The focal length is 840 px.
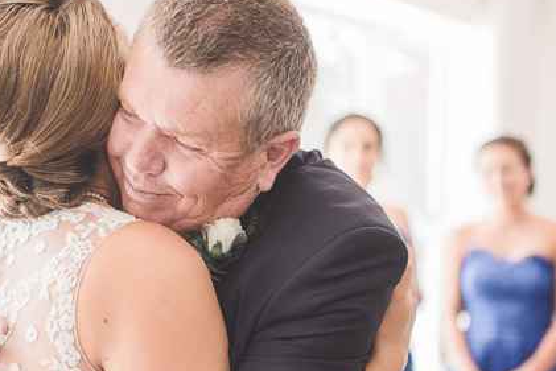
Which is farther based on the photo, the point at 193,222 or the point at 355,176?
the point at 355,176

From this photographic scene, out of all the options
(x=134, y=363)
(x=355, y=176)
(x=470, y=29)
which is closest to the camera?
(x=134, y=363)

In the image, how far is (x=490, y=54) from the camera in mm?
5164

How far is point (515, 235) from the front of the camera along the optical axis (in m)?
3.39

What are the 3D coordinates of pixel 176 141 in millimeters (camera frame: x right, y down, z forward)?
(-123, -52, 1009)

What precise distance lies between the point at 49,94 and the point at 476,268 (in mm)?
2659

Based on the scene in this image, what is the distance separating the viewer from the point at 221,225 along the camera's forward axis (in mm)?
1064

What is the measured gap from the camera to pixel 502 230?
343cm

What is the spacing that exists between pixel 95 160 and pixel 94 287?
0.66 feet

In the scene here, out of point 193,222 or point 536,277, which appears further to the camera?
point 536,277

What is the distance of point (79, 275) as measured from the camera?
0.96m

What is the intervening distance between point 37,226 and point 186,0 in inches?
13.1

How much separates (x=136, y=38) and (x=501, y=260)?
2.58 m

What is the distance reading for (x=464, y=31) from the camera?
5072 mm

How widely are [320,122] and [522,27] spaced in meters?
1.64

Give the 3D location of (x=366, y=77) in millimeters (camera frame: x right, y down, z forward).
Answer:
(477, -587, 4714)

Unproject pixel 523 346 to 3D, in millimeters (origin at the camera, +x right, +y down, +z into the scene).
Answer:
(935, 620, 3266)

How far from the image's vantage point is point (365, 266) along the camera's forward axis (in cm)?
100

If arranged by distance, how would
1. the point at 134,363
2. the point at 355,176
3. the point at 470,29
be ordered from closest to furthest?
the point at 134,363 → the point at 355,176 → the point at 470,29

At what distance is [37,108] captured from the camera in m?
0.97

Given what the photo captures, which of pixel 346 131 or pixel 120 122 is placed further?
pixel 346 131

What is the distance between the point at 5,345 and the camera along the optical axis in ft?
3.25

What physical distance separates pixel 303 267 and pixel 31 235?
1.13 feet
